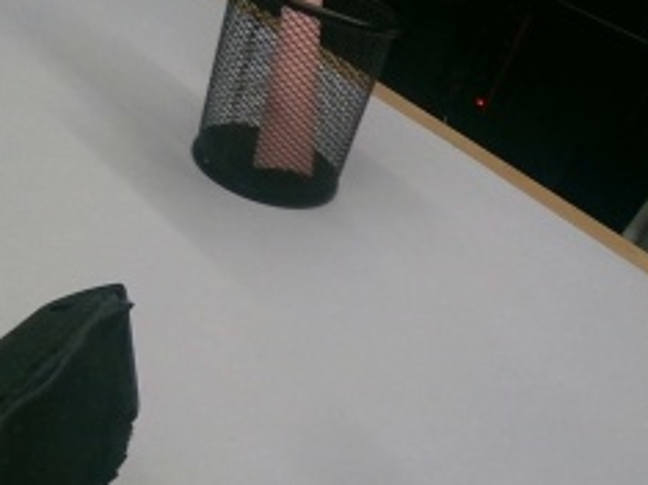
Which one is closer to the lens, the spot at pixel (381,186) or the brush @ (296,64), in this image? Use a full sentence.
Comparing the spot at pixel (381,186) and the brush @ (296,64), the smaller distance from the camera belongs to the brush @ (296,64).
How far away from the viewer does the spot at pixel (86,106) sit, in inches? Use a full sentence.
The spot at pixel (86,106) is at a depth of 13.3 inches.
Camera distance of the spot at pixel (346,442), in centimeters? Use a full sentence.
The spot at pixel (346,442) is at a depth of 19.8 centimeters.
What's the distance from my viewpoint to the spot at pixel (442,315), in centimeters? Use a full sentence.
Measured from the camera, the spot at pixel (442,315) is 27.9 centimeters away.
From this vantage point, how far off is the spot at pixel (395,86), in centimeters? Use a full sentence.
The distance between the lens and the spot at pixel (395,86) is 179.8 centimeters.
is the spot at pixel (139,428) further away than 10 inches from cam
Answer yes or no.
No.
